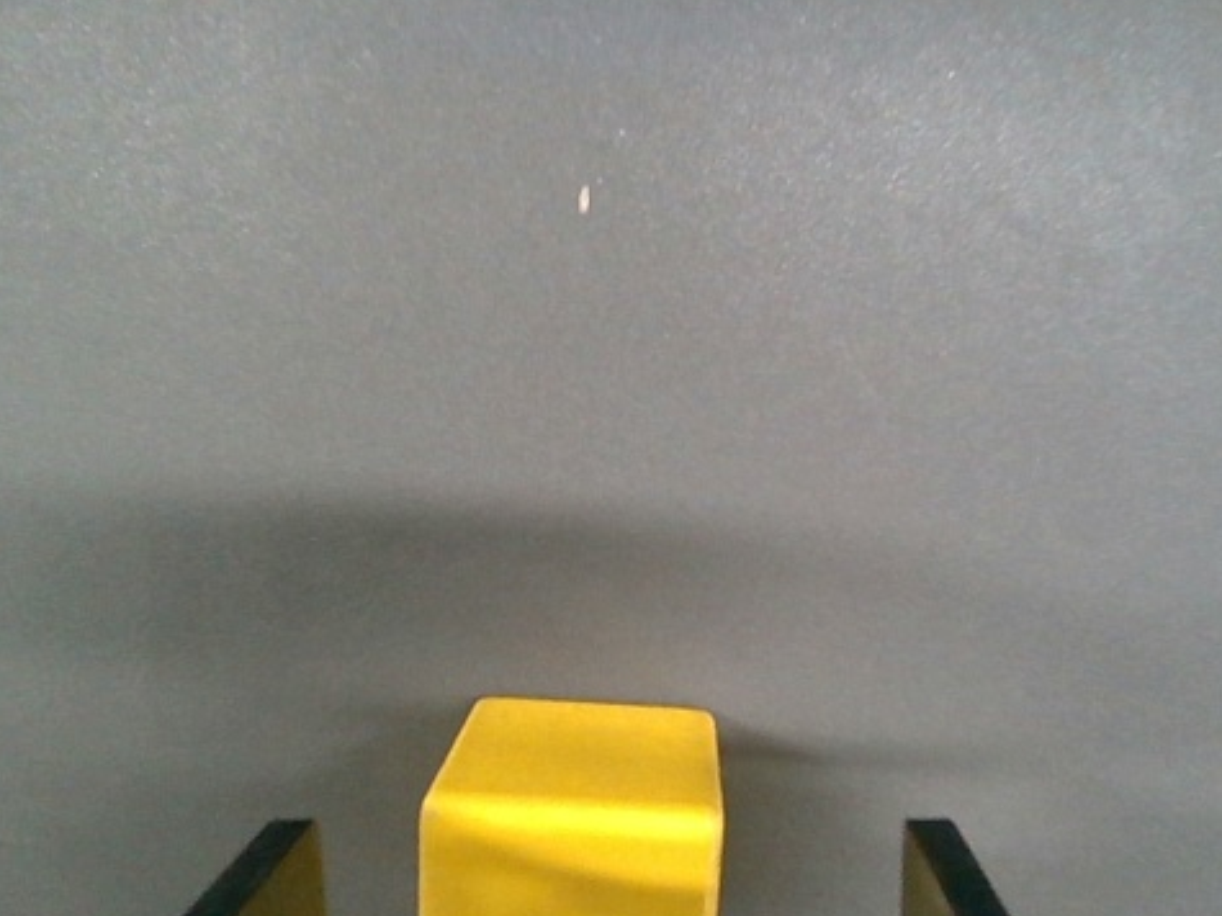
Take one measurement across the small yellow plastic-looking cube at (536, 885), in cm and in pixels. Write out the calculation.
Physical span ≈ 4.9 cm
Edge pixels: (420, 879), (715, 895)
Apparent span = √((715 - 420)² + (895 - 879)²) = 295 px
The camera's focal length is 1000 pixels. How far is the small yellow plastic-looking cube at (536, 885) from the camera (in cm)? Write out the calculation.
Depth = focal length × physical span / apparent span = 1000 × 4.9 / 295 = 16.6 cm
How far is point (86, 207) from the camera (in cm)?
19.7
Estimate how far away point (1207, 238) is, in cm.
19.6
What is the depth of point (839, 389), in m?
0.200
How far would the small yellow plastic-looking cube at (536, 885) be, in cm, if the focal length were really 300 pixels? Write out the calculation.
Depth = focal length × physical span / apparent span = 300 × 4.9 / 295 = 5.0 cm
